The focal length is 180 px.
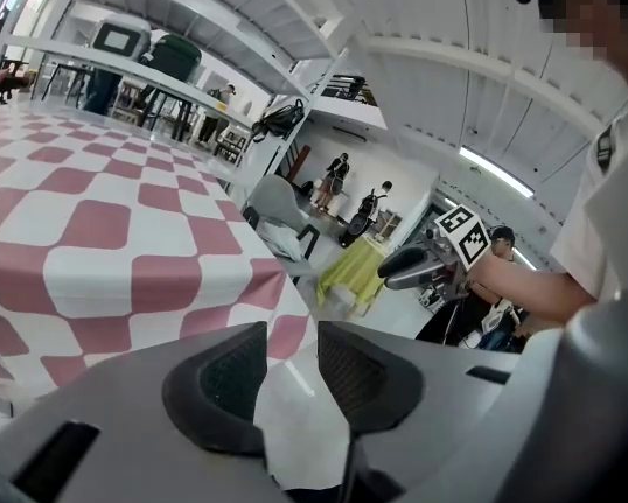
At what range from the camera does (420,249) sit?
1.033 ft

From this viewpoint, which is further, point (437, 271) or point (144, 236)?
point (437, 271)

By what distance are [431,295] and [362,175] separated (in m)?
3.333

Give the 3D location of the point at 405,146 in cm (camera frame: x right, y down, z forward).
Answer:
(218.6, -235.7, 350.0)

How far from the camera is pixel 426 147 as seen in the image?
295.0 centimetres

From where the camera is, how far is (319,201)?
190.38 inches

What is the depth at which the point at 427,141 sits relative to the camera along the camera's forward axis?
8.978 ft

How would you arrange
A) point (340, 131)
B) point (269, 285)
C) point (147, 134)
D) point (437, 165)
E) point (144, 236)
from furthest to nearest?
point (340, 131) → point (437, 165) → point (147, 134) → point (269, 285) → point (144, 236)

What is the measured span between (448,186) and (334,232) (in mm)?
3374

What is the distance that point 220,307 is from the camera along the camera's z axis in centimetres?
18.4

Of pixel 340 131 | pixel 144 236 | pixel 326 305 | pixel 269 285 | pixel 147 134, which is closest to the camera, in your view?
pixel 144 236

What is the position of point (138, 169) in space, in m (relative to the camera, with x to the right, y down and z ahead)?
(-0.317, -0.144, 0.207)

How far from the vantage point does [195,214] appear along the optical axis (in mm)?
223

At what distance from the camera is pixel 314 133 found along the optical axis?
16.062 feet

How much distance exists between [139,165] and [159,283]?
0.973 ft

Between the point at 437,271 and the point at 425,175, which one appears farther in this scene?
the point at 425,175

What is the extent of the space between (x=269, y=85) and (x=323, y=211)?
143.02 inches

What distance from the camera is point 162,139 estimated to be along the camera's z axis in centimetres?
85.7

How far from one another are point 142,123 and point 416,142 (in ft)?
14.352

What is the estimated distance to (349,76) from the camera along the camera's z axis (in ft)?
11.201

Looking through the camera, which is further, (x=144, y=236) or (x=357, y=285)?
(x=357, y=285)

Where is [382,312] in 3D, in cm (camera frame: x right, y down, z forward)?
(89.7, 79.7, 224.3)

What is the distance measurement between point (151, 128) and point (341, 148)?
458.8 cm
